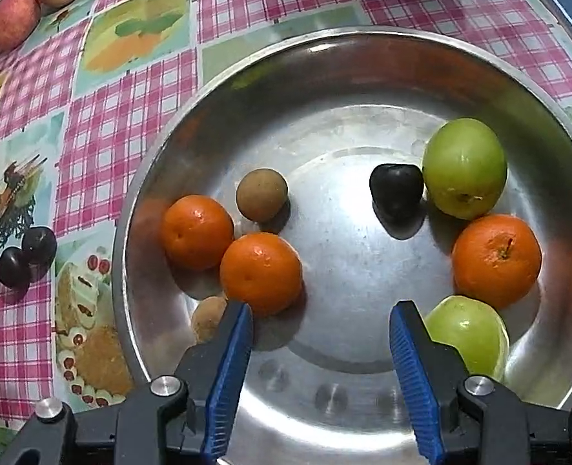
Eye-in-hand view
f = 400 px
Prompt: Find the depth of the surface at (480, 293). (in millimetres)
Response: The surface at (480, 293) sits about 141 mm away.

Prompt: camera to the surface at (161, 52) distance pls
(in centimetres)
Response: Around 27.0 cm.

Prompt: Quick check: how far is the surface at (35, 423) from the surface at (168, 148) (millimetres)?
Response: Approximately 157 mm.

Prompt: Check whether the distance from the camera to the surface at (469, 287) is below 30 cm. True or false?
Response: True

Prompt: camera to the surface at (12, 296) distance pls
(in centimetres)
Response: Close to 23.4 cm.

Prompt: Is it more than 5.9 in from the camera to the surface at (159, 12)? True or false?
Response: True

